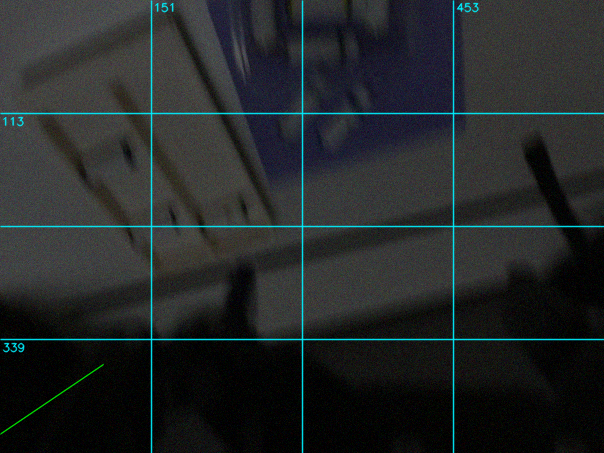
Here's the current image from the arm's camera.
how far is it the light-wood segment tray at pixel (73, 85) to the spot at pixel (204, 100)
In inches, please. 5.2 inches.
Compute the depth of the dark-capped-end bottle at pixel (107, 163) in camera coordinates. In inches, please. 20.6 inches.
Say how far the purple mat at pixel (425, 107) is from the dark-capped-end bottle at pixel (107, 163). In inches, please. 14.8 inches.
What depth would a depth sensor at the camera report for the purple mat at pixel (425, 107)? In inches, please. 21.8 inches.
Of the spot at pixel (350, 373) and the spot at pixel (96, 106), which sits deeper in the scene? The spot at pixel (350, 373).
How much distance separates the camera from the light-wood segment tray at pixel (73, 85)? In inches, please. 18.4 inches.
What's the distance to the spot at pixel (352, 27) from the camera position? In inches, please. 19.1 inches.
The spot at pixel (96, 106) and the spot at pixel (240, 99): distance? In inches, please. 6.2 inches.
